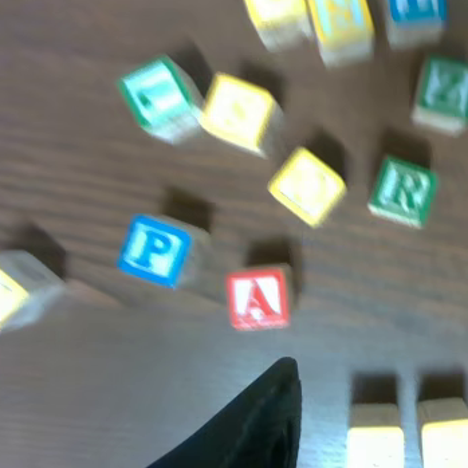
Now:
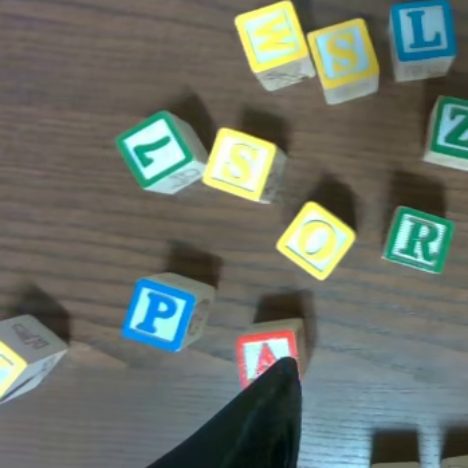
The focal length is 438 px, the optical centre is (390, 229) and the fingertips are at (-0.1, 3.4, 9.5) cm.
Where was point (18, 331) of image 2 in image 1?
[16, 264]
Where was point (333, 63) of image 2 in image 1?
[330, 20]
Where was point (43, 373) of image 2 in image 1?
[40, 306]
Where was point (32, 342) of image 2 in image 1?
[31, 275]
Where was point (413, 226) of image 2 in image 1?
[399, 175]
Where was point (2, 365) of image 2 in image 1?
[2, 292]
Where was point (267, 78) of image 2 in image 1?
[266, 31]
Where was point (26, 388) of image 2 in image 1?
[23, 319]
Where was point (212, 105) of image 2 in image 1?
[210, 55]
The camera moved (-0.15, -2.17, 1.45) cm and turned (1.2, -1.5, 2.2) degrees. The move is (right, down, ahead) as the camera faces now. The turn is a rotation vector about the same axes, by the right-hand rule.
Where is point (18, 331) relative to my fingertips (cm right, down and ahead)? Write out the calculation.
Match in image 1: (16, 264)
Lens distortion: small
Corrected for the turn = (16, 264) rotated by (-1.2, 1.5, -2.2) degrees = (36, 286)
Parallax in y = 286 - 331 = -45 px
Pixels from centre = 286 - 229 = 57 px
Depth = (focal length · move down - pixels from centre · move ahead) / parallax = (438 · (-2.17) - 57 · 1.45) / (-45) = (-950.46 - 82.65) / (-45) = -1033.11 / (-45) = 23.0 cm
Right of the camera ≈ -19.9 cm
Down from the camera ≈ 5.4 cm
Offset = (right, down, depth) - fingertips = (-19.9, 5.4, 23.0) - (-0.1, 3.4, 9.5) = (-19.8, 2.0, 13.5) cm
Between the fingers? no
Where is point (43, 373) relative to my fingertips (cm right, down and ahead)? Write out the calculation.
Match in image 1: (40, 306)
Lens distortion: small
Corrected for the turn = (40, 306) rotated by (-1.2, 1.5, -2.2) degrees = (60, 327)
Parallax in y = 327 - 373 = -46 px
Pixels from centre = 327 - 229 = 98 px
Depth = (focal length · move down - pixels from centre · move ahead) / parallax = (438 · (-2.17) - 98 · 1.45) / (-46) = (-950.46 - 142.1) / (-46) = -1092.56 / (-46) = 23.8 cm
Right of the camera ≈ -19.2 cm
Down from the camera ≈ 7.9 cm
Offset = (right, down, depth) - fingertips = (-19.2, 7.9, 23.8) - (-0.1, 3.4, 9.5) = (-19.1, 4.5, 14.3) cm
Between the fingers? no
